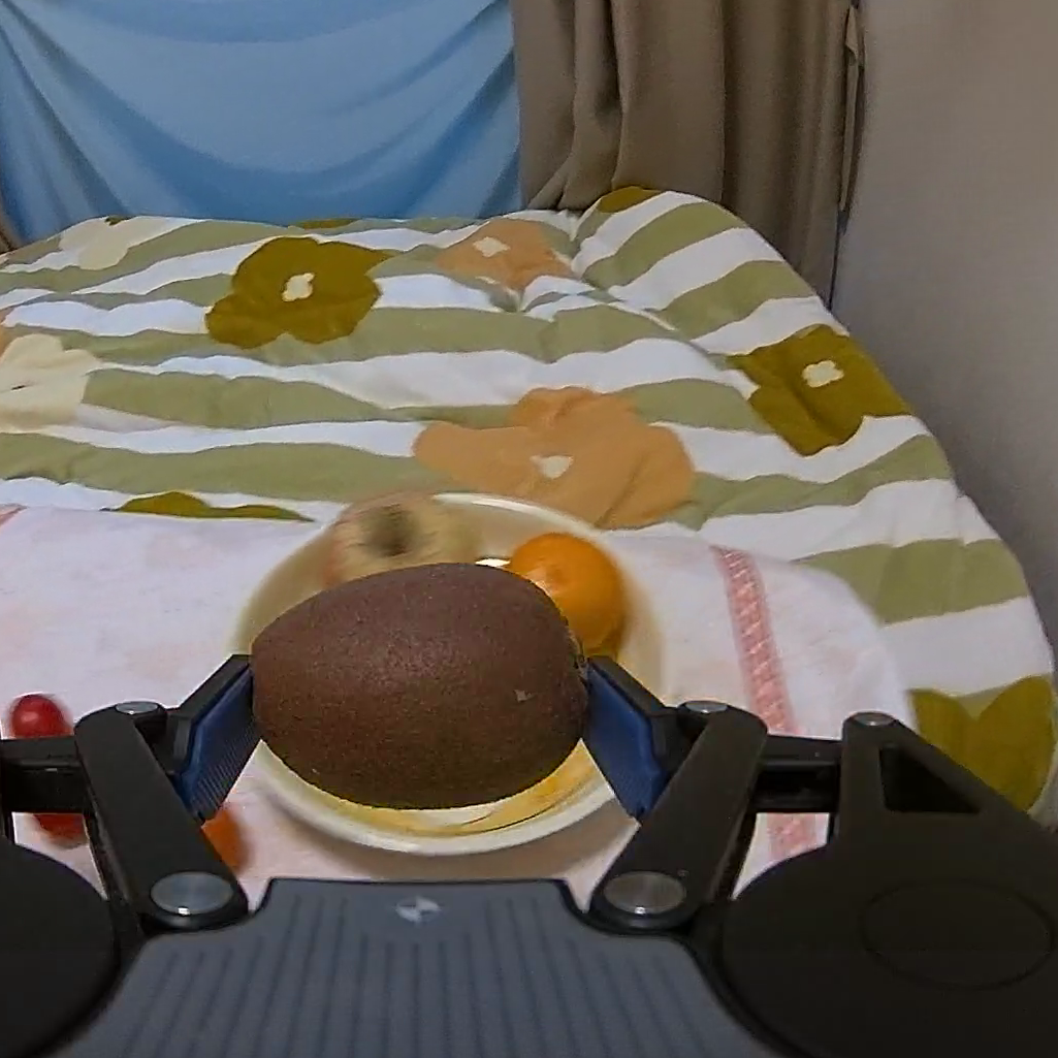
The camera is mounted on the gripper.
The camera is separated from the floral striped quilt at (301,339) by 0.953 m.
The camera is separated from the brown kiwi by 0.116 m.
The camera is separated from the blue sheet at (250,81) by 1.368 m.
To grasp the brown kiwi, the gripper must open about 0.055 m.
